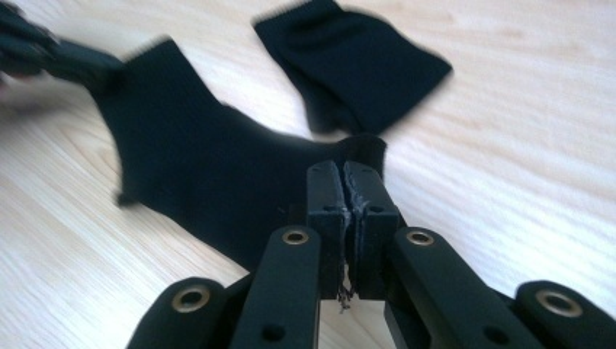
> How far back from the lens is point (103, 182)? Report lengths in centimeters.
About 19.8cm
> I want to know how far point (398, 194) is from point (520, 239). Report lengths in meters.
About 0.061m
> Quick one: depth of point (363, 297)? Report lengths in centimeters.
About 8.3cm
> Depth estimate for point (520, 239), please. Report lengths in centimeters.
About 15.3cm
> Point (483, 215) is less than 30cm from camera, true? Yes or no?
Yes
